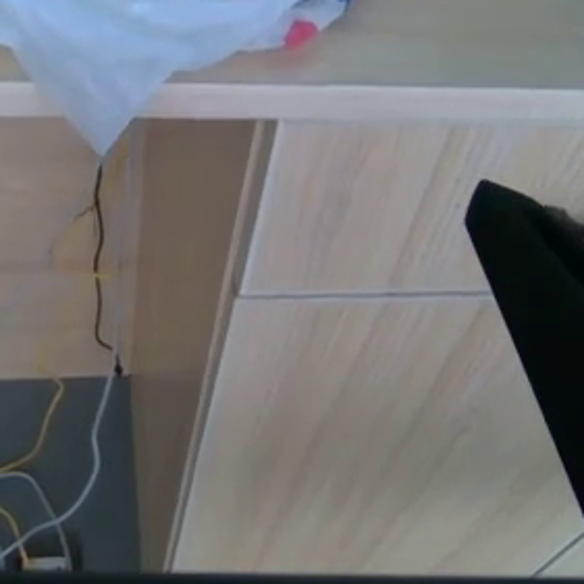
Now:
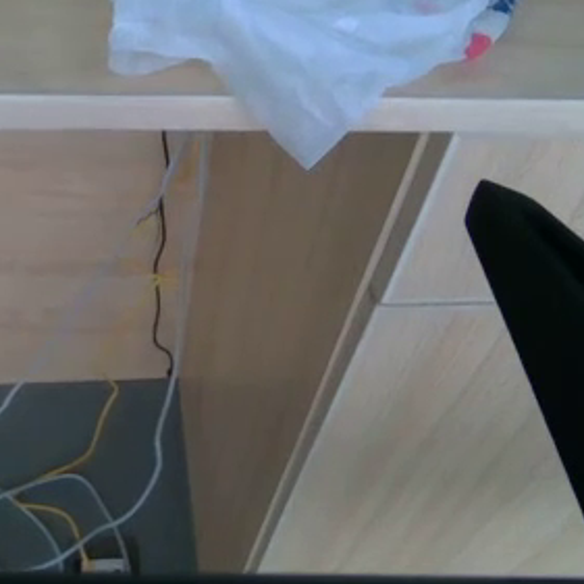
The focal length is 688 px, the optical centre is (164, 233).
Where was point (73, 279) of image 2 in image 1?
[15, 276]
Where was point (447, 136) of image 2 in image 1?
[274, 123]
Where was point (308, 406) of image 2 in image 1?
[196, 400]
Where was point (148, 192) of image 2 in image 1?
[83, 189]
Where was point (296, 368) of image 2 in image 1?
[189, 363]
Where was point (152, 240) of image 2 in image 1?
[90, 236]
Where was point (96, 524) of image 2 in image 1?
[38, 522]
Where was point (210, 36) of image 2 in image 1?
out of view
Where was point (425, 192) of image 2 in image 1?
[261, 181]
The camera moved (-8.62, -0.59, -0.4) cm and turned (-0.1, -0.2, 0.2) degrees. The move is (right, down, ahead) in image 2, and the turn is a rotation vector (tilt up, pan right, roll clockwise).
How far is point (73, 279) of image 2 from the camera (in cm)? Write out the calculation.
Match in image 1: (15, 276)
Lens distortion: small
With the camera's turn undone = (15, 276) rotated by (0.1, 0.2, -0.2) degrees = (18, 275)
Shift in x = 18 - 73 = -55 px
Pixels from centre = 18 - 164 = -146 px
Depth = (focal length × move right - pixels from centre × move ahead) / shift = (688 × (-8.62) - (-146) × (-0.4)) / (-55) = (-5930.56 - 58.4) / (-55) = -5988.96 / (-55) = 108.9 cm
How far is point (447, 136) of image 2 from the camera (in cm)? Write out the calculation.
Match in image 1: (274, 123)
Lens distortion: small
With the camera's turn undone = (274, 123) rotated by (0.1, 0.2, -0.2) degrees = (276, 121)
Shift in x = 276 - 447 = -171 px
Pixels from centre = 276 - 164 = 112 px
Depth = (focal length × move right - pixels from centre × move ahead) / shift = (688 × (-8.62) - 112 × (-0.4)) / (-171) = (-5930.56 - (-44.8)) / (-171) = -5885.76 / (-171) = 34.4 cm
